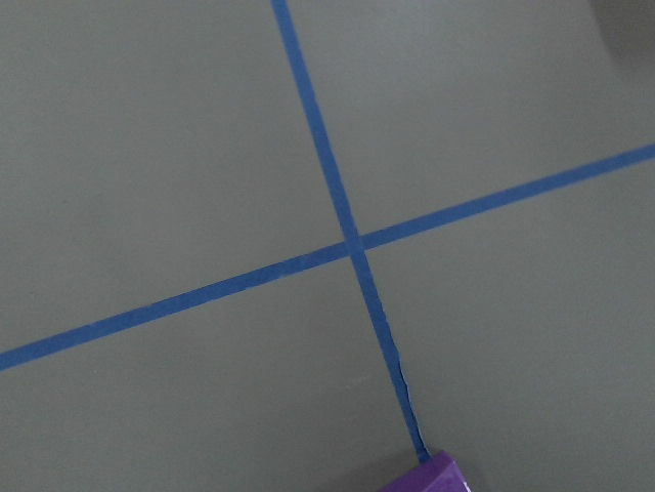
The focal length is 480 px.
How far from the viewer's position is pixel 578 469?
29.4 cm

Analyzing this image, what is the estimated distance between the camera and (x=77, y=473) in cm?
26.6

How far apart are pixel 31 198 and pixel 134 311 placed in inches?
3.43

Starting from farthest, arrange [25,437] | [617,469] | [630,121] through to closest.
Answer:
[630,121] > [617,469] > [25,437]

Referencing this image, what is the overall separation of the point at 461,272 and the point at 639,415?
0.146 m

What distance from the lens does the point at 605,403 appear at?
299 millimetres

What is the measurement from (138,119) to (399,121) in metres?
0.158

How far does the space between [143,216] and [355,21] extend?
180 millimetres

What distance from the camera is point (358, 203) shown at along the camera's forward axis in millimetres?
295

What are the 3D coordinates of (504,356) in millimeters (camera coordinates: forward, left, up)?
(296, -109, -67)

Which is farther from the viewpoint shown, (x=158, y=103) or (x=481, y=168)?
(x=481, y=168)

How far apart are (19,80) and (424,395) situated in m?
0.303

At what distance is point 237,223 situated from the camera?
0.282 metres

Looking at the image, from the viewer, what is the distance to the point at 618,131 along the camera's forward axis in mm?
315

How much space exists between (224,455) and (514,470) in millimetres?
175

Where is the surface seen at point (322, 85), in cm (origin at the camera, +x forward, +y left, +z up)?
(29.9, 0.3, 10.2)

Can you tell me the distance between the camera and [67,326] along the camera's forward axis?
26.9 cm

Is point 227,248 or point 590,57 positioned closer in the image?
point 227,248

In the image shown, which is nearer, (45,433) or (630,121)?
(45,433)

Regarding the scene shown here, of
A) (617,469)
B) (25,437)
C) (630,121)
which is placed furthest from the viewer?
(630,121)

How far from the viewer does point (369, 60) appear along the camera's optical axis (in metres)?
0.303

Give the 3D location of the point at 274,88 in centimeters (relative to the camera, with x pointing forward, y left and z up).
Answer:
(29.4, 3.3, 9.9)

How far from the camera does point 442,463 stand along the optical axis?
0.926 feet
